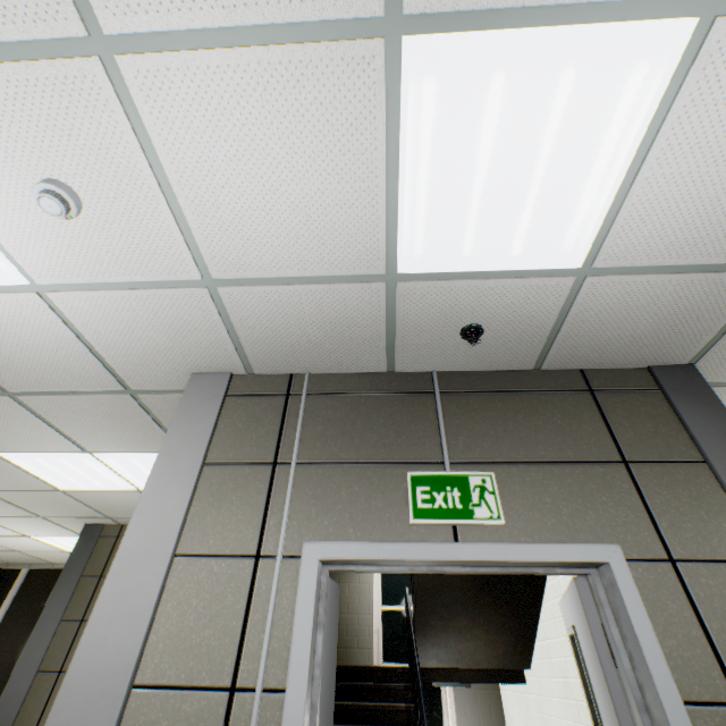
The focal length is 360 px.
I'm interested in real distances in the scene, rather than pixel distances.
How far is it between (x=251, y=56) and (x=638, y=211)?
1722 mm

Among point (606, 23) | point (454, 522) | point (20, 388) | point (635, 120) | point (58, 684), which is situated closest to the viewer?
point (606, 23)

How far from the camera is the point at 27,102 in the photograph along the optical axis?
1.38 metres

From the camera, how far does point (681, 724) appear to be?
4.46ft

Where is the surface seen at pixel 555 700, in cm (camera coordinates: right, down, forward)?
(214, 376, 405)

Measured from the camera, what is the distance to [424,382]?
2.48m

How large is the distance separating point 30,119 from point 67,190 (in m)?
0.26

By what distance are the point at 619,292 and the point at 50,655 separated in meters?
7.01

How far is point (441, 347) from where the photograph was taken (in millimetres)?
2357

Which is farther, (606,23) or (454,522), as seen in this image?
(454,522)

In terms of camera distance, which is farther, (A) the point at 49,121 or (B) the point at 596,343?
(B) the point at 596,343

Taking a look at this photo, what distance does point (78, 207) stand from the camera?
1651 mm

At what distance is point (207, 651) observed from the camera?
1594 mm

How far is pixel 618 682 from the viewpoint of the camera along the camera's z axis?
5.35 ft

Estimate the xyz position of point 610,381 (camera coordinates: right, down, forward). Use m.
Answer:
(1.65, 0.12, 2.41)

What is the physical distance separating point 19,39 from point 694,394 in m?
3.65

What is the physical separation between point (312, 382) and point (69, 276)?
150cm

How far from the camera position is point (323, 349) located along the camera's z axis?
2.40m

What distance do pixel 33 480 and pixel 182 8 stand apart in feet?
16.7

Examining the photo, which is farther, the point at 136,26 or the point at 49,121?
the point at 49,121

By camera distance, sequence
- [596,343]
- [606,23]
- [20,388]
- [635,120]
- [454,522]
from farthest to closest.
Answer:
[20,388], [596,343], [454,522], [635,120], [606,23]

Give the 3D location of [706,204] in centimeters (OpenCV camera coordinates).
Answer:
(153, -70, 162)

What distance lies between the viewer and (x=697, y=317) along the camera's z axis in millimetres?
2115
